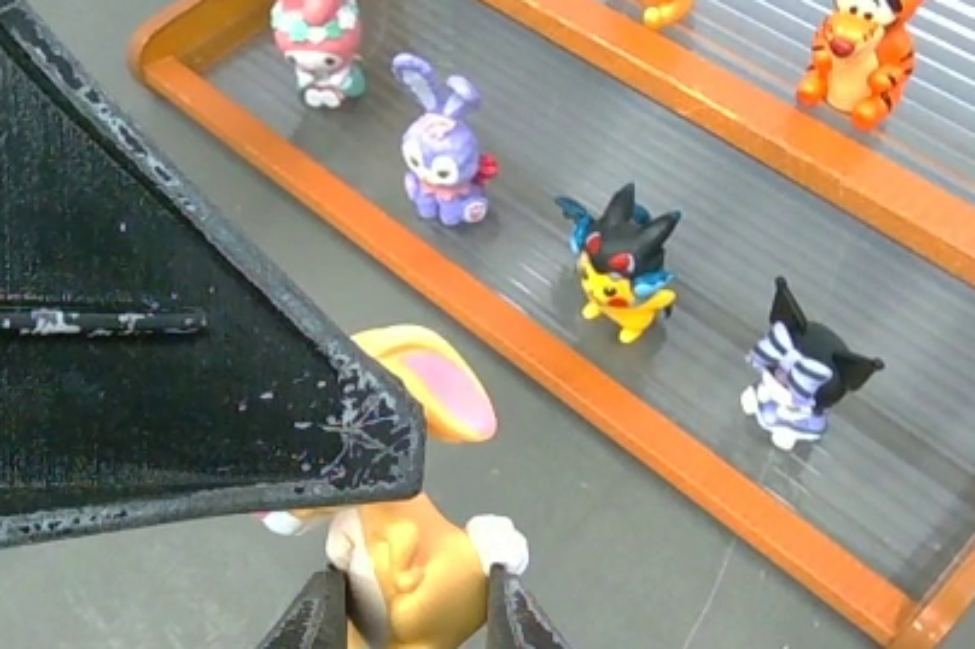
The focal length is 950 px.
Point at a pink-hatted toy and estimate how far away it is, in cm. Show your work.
Pixel: (314, 27)
Edges: (274, 32), (360, 25)
Size in the image = sqrt((360 - 274)^2 + (32 - 25)^2) = 86 px
Actual size: about 4.3 cm
Distance = focal length * actual size / size in the image = 950 * 4.3 / 86 = 47.5 cm
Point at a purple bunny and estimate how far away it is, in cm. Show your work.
Pixel: (442, 141)
Edges: (402, 142), (476, 134)
Size in the image = sqrt((476 - 402)^2 + (142 - 134)^2) = 74 px
Actual size: about 3.4 cm
Distance = focal length * actual size / size in the image = 950 * 3.4 / 74 = 43.6 cm
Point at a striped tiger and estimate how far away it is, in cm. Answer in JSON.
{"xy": [855, 27], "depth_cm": 25.9}
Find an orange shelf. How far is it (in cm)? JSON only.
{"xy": [689, 459], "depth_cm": 38.7}
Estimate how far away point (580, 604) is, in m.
0.384
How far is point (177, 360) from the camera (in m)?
0.110
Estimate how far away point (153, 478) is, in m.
0.112
